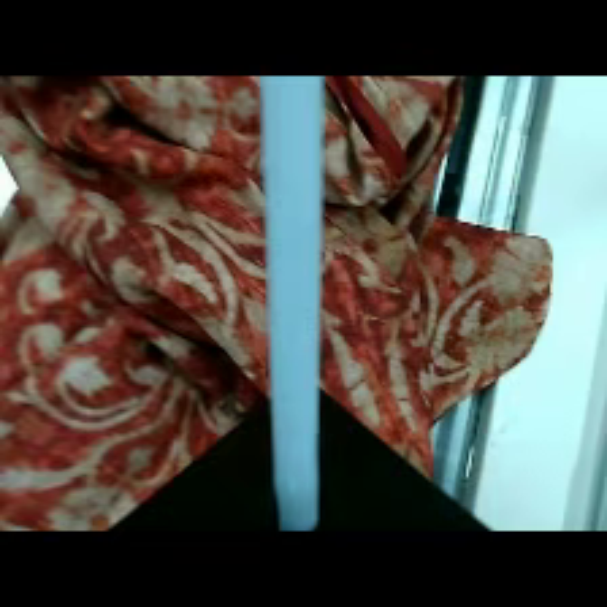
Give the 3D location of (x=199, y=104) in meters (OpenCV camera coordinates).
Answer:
(-0.041, -0.103, 0.320)

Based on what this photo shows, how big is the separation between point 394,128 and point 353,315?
0.097 meters

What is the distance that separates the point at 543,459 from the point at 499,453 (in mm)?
28

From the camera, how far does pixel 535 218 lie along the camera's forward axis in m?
0.407

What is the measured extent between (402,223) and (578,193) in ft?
0.429

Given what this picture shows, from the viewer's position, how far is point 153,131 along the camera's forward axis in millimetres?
319

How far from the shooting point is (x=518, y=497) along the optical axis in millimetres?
392

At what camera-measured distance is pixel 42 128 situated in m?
0.315

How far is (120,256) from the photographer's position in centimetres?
28.8

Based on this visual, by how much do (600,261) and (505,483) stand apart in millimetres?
151

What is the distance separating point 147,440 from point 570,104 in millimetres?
332

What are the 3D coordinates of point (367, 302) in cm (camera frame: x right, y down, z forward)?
(4.2, -0.6, 33.0)

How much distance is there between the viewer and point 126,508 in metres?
0.307

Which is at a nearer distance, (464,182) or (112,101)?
(112,101)

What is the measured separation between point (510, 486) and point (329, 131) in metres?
0.236

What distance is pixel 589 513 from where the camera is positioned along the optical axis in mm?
398

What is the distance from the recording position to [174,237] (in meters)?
0.302

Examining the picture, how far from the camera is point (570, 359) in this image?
1.318 feet

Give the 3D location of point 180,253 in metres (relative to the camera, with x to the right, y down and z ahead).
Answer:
(-0.047, -0.028, 0.295)

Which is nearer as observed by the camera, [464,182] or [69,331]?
[69,331]
